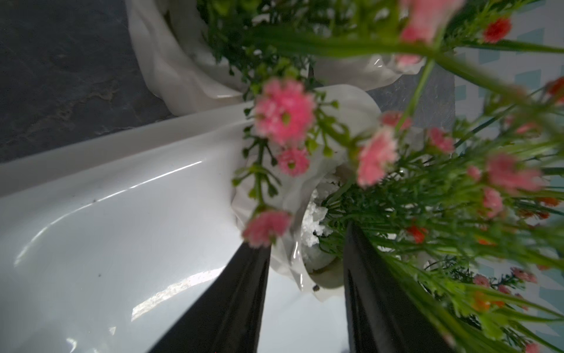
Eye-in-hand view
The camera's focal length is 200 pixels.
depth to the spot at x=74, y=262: 10.5 cm.
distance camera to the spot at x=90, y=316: 10.9 cm.
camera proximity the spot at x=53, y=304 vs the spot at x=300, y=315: The spot at x=53, y=304.
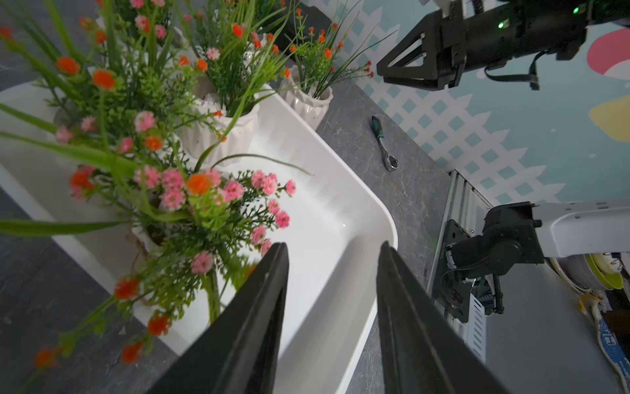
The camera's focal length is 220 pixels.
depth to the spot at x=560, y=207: 31.5 cm.
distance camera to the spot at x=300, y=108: 34.4 cm.
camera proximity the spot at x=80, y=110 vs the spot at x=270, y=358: The spot at x=270, y=358.
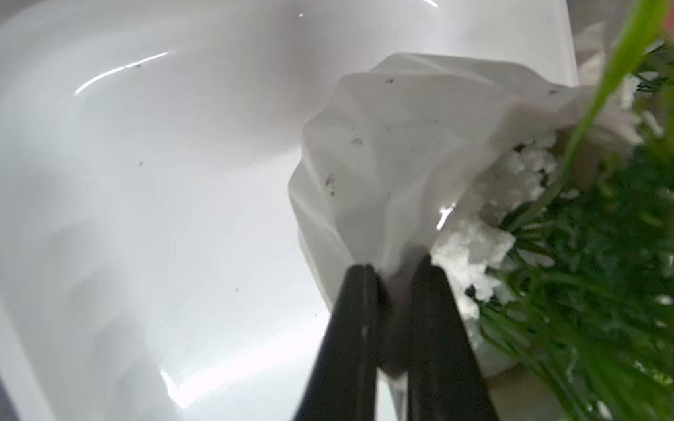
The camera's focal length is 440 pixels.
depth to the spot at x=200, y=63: 21.1 cm.
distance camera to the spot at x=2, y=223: 14.8 cm.
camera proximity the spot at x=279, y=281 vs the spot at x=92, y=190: The spot at x=92, y=190.
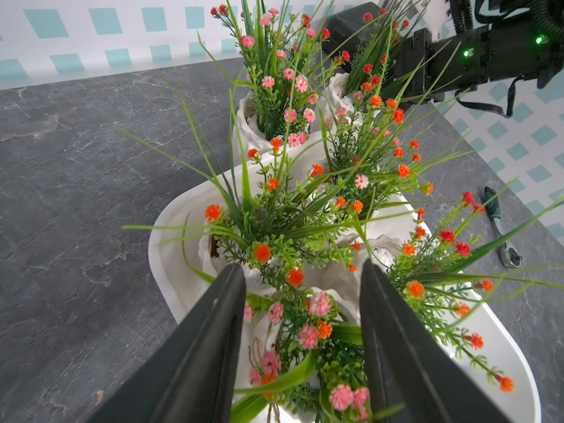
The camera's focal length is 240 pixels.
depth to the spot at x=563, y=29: 19.7 cm.
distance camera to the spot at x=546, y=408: 29.4 cm.
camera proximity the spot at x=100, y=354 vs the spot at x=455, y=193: The spot at x=100, y=354.
